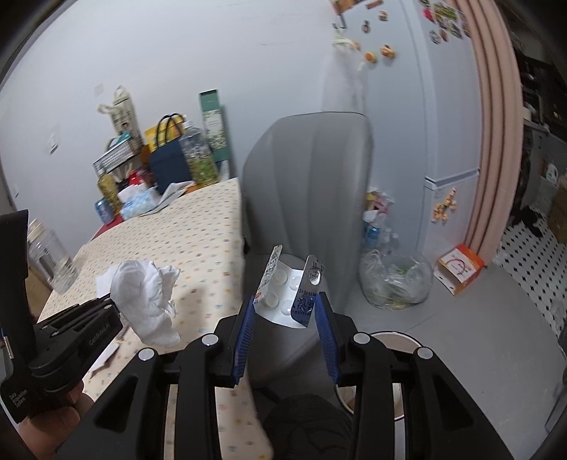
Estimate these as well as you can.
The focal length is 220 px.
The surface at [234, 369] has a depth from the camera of 7 cm.
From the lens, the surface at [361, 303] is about 103 cm away.
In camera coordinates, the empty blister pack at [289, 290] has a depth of 15 cm.
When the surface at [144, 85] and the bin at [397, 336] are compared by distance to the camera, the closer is the bin at [397, 336].
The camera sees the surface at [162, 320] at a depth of 17 cm.
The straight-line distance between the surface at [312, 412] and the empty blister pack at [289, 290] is 31 cm.
